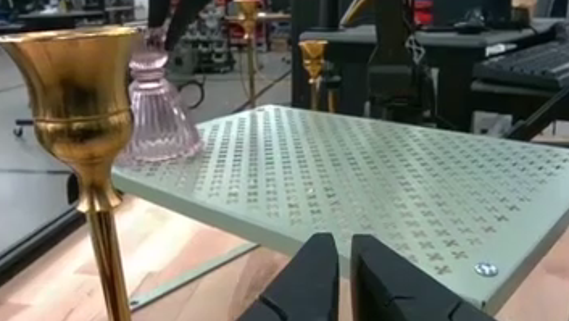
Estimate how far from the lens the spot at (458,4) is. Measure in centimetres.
Approximately 106.1 cm.
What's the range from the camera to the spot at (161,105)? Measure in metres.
It's roughly 0.380 m from the lens.
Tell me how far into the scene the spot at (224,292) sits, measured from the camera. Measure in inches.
About 18.2 in.
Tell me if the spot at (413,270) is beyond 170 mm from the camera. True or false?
false
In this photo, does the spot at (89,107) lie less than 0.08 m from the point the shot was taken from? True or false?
false
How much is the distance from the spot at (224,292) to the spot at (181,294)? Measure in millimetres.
The distance is about 39 mm.
